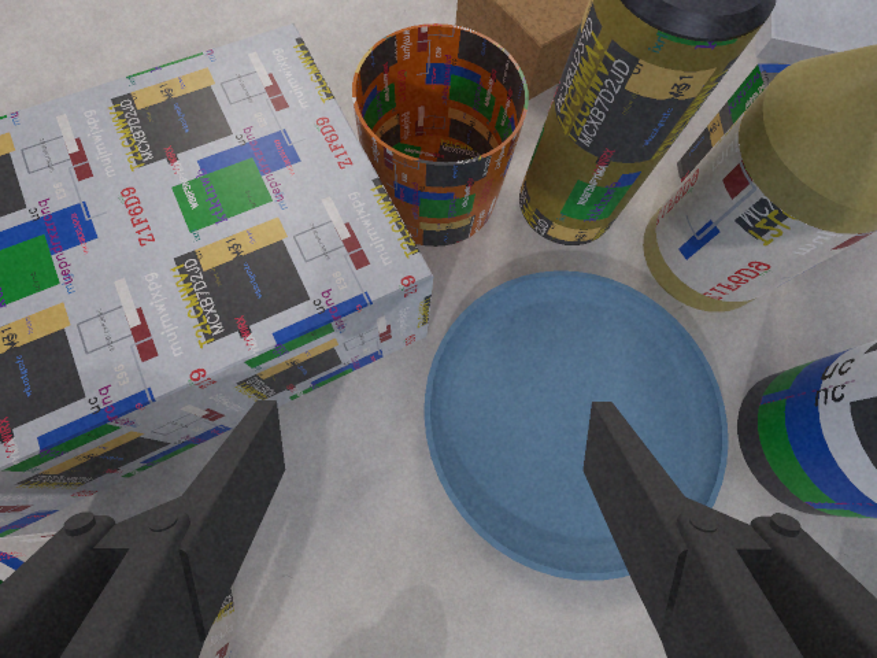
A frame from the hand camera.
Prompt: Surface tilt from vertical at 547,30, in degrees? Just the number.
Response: 90

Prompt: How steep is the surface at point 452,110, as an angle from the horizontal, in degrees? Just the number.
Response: 88

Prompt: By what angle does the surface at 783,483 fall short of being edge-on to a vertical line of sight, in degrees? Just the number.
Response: 1

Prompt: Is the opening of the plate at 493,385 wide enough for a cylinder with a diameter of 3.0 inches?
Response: yes

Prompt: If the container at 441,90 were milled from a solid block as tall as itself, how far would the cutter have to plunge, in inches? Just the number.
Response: 2.7

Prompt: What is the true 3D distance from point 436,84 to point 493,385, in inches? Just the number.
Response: 6.0

